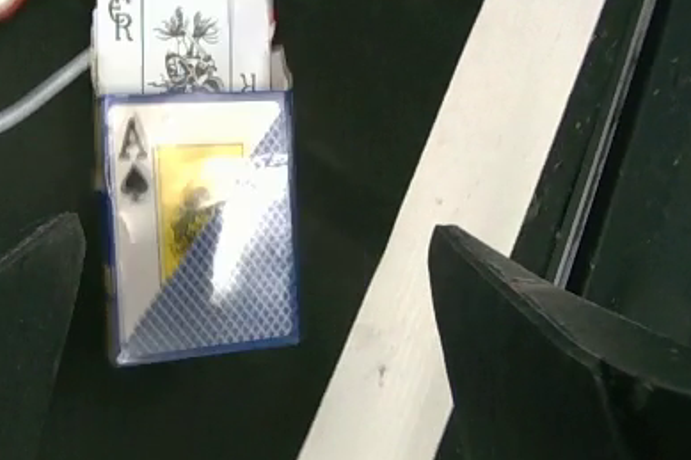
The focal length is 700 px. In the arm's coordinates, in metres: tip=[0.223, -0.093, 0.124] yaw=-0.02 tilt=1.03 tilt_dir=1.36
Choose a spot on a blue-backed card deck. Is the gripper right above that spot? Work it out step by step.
Blue-backed card deck: pixel (198, 164)
Spot straight below the gripper: (181, 238)
Error right in the picture ≈ 0.005 m
Error up in the picture ≈ 0.025 m
Picture right, in the arm's axes = (cos(yaw), sin(yaw)) = (cos(-0.02), sin(-0.02)) = (1.000, -0.020)
Picture up, in the arm's axes = (-sin(yaw), cos(yaw)) = (0.020, 1.000)
Move = error right × picture right + error up × picture up = 0.005 × (1.000, -0.020) + 0.025 × (0.020, 1.000) = (0.005, 0.025) m
New position = tip + move = (0.223, -0.093) + (0.005, 0.025) = (0.228, -0.068) m
Length of the move = √(0.005² + 0.025²) = 0.025 m
Lined up (within 0.02 m)? 0.025 ≥ 0.02, so no
